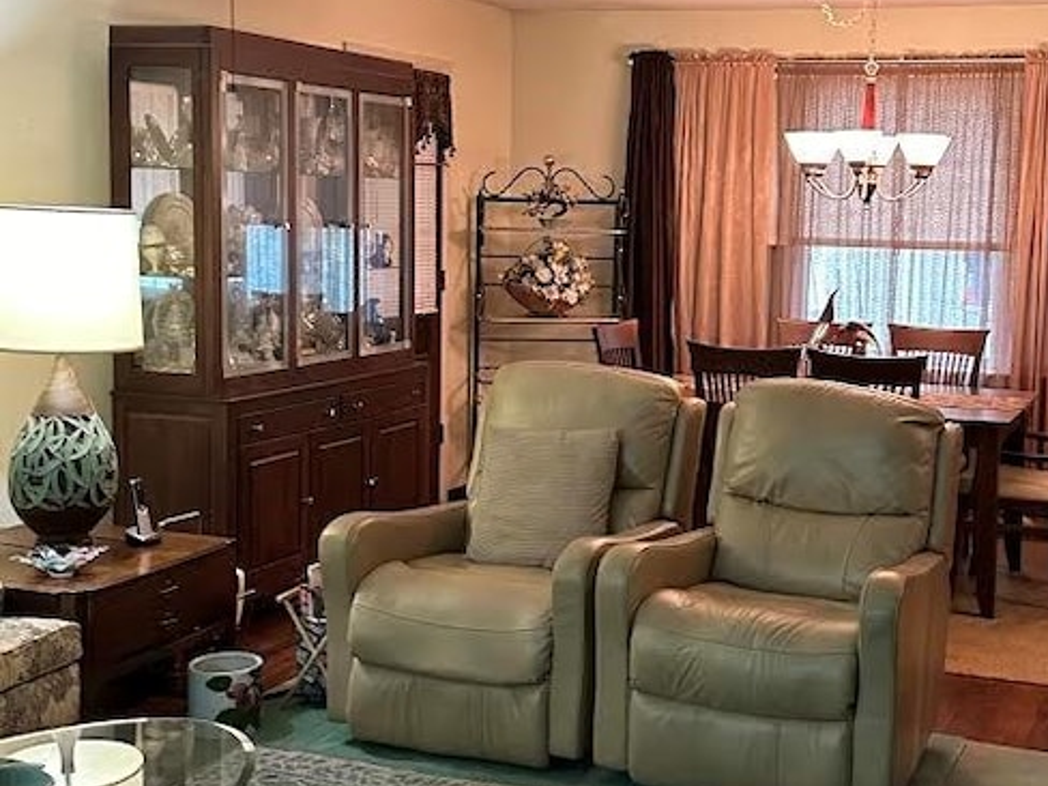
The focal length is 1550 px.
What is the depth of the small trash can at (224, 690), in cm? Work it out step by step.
Edges: (235, 649), (236, 728)
Real size ≈ 20.9 cm
Size in the image = √((236 − 235)² + (728 − 649)²) = 79 px
Distance from the camera = focal length × real size ÷ size in the image = 1550 × 20.9 ÷ 79 = 410.1 cm
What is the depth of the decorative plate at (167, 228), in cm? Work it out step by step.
Edges: (169, 191), (168, 275)
Real size ≈ 27.5 cm
Size in the image = √((169 − 168)² + (275 − 191)²) = 84 px
Distance from the camera = focal length × real size ÷ size in the image = 1550 × 27.5 ÷ 84 = 507.4 cm
